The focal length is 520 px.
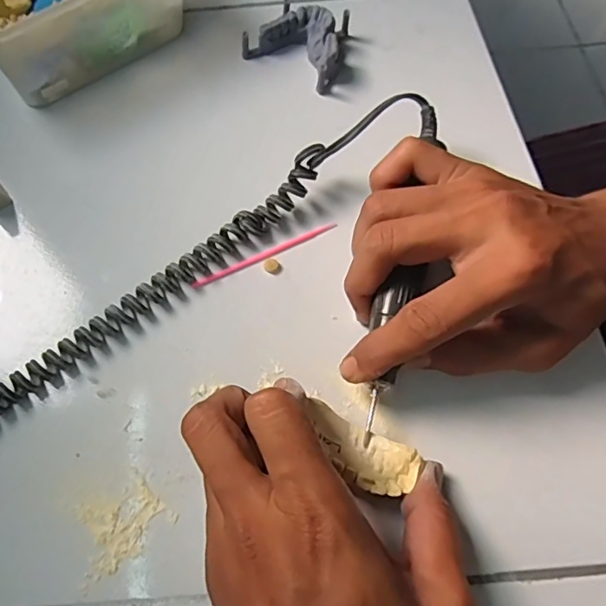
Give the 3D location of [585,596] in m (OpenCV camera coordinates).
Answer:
(0.127, 0.134, 0.263)

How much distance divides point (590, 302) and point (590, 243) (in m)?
0.029

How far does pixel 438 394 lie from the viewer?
0.294 m

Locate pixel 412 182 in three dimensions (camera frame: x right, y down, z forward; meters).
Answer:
(0.058, -0.066, 0.292)

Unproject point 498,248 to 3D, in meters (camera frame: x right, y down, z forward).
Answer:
(0.086, -0.025, 0.246)

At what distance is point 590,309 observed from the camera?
257 mm

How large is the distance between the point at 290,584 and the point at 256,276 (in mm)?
167

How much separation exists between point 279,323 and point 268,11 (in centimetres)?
25.5

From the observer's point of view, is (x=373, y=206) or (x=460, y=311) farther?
(x=373, y=206)

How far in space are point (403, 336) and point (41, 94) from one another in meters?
0.290

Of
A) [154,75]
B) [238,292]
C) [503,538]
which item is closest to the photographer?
[503,538]

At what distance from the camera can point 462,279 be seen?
9.68 inches

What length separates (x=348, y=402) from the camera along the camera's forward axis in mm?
287

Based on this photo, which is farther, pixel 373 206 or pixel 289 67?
pixel 289 67

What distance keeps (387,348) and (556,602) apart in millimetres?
138

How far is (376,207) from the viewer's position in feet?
0.905

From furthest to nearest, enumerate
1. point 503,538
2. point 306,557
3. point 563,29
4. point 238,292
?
point 563,29 > point 238,292 > point 503,538 > point 306,557

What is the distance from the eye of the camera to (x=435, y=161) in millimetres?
281

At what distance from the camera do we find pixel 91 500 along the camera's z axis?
0.841 ft

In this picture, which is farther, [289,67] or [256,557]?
[289,67]

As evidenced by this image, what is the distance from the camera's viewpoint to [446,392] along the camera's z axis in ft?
0.967

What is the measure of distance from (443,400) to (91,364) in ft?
0.634

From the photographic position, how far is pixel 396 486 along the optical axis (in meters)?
0.257
